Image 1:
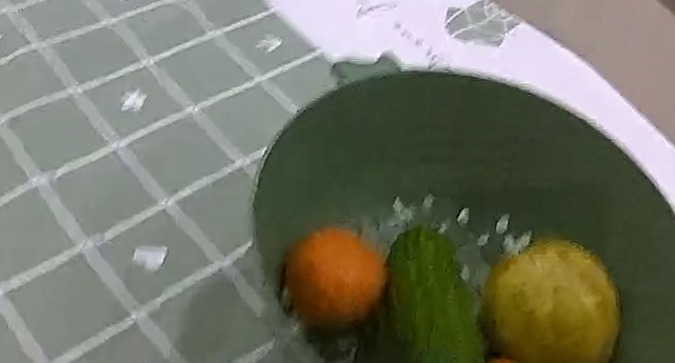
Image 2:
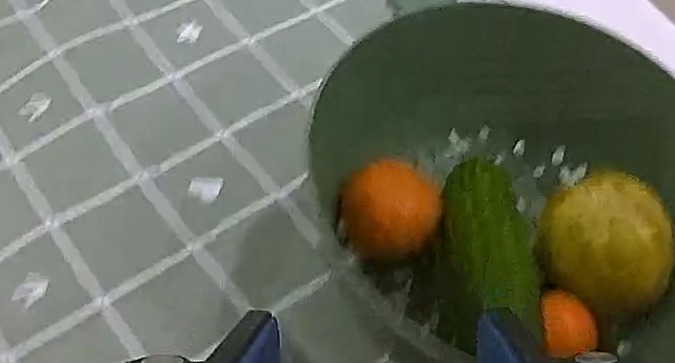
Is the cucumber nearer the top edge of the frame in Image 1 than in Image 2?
no
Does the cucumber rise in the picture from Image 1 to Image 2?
yes
